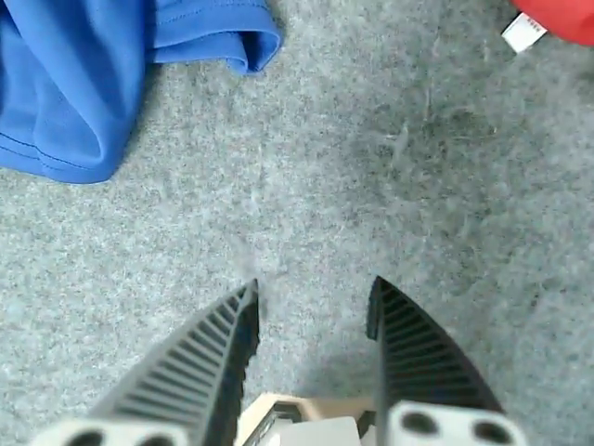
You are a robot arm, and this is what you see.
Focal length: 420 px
From the look of it, the blue shirt at [75, 73] is 0.174m from the camera.
Pixel [253, 171] has a depth from the camera of 0.219m.
For pixel [236, 319] versus pixel [299, 82], closer to the camera is pixel [236, 319].
Relative to the camera, pixel [155, 158] sits at a depth of 0.219m.
